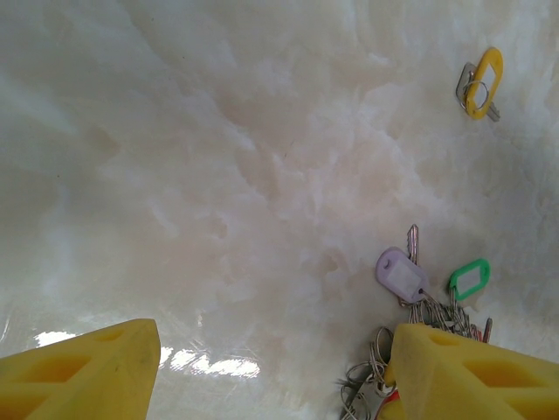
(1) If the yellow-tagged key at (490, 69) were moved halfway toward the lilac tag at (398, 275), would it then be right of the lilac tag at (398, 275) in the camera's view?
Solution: Yes.
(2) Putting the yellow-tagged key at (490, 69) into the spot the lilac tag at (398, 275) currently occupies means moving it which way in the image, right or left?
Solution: Left.
